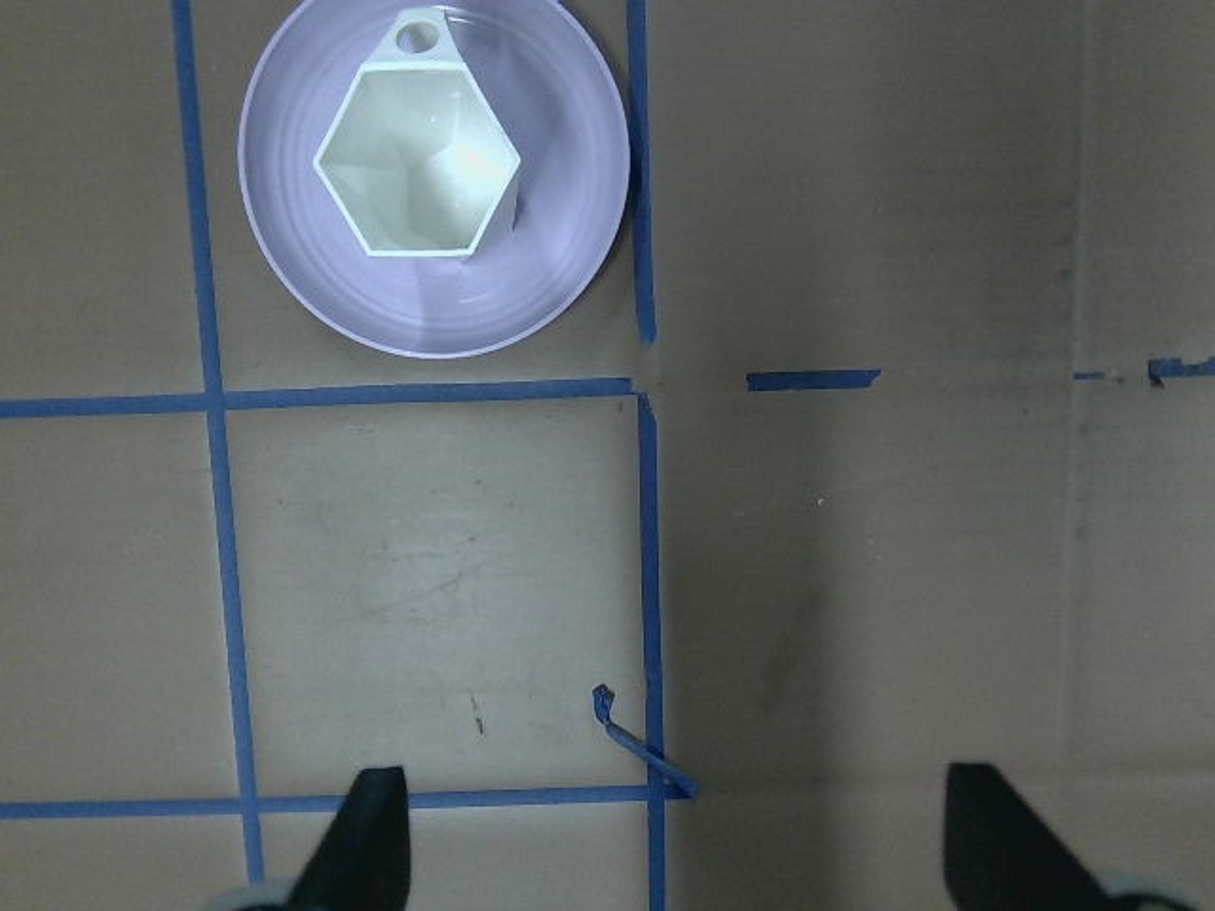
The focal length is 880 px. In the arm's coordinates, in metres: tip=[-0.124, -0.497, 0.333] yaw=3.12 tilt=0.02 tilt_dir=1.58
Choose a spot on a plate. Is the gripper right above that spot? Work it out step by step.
Plate: pixel (542, 74)
Where the gripper would land: (634, 487)
Offset right in the picture ≈ -0.047 m
Offset up in the picture ≈ 0.221 m
Picture right, in the arm's axes = (cos(yaw), sin(yaw)) = (cos(3.12), sin(3.12)) = (-1.000, 0.022)
Picture up, in the arm's axes = (-sin(yaw), cos(yaw)) = (-0.022, -1.000)
Move = offset right × picture right + offset up × picture up = -0.047 × (-1.000, 0.022) + 0.221 × (-0.022, -1.000) = (0.042, -0.222) m
Goal = tip + move = (-0.124, -0.497) + (0.042, -0.222) = (-0.082, -0.719) m
Length of the move = √(0.042² + (-0.222)²) = 0.226 m
Lined up (within 0.02 m)? 0.226 ≥ 0.02, so no
